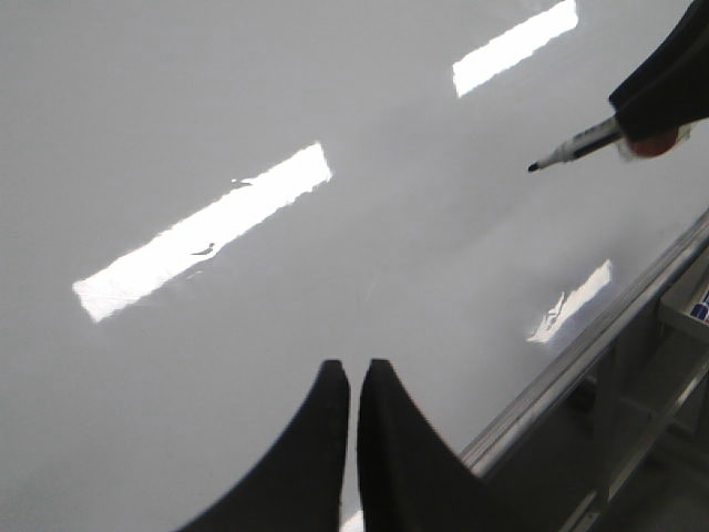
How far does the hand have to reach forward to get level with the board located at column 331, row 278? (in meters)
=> 0.269 m
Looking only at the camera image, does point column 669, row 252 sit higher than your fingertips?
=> yes
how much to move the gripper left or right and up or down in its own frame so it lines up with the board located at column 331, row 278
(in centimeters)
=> left: 1.3 cm / down: 9.2 cm
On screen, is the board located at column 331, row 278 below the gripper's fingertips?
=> no
